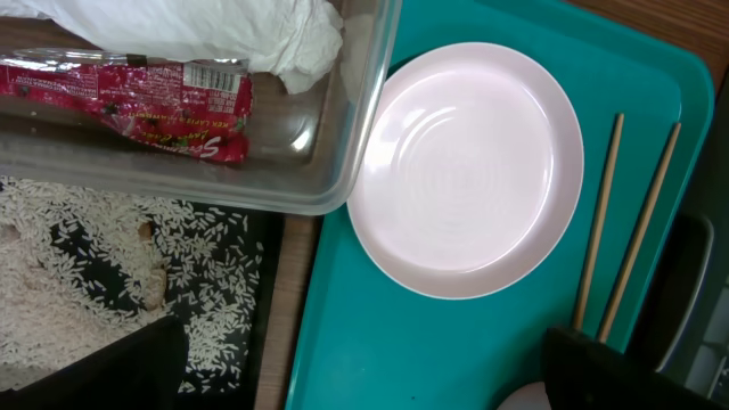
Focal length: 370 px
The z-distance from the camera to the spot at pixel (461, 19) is 26.7 centimetres.
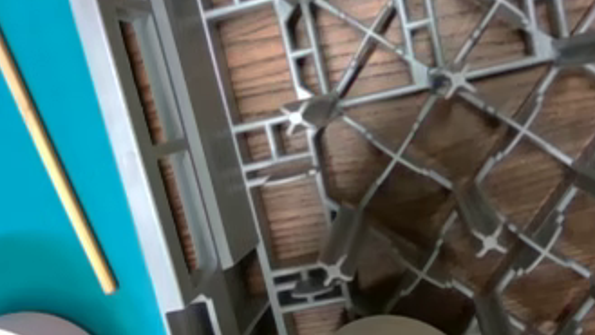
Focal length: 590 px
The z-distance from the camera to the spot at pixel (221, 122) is 26.4 centimetres.
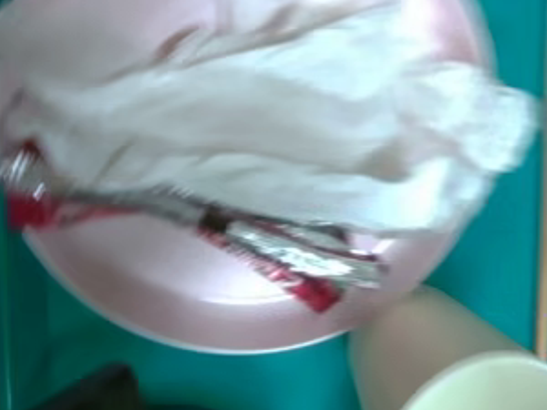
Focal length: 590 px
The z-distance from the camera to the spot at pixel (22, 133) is 20.3 centimetres.
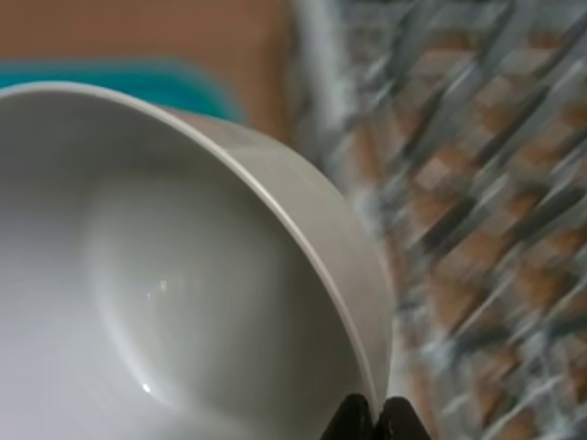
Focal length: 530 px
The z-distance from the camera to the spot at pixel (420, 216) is 28.3 centimetres.
